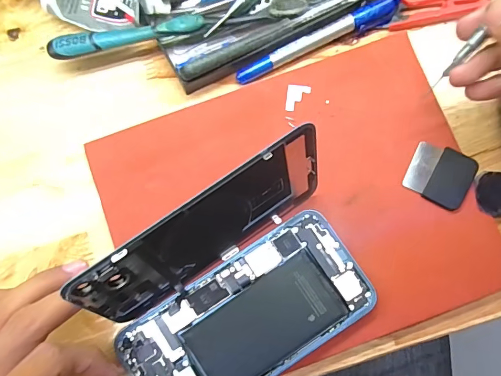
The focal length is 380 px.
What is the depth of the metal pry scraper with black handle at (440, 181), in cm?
25.9
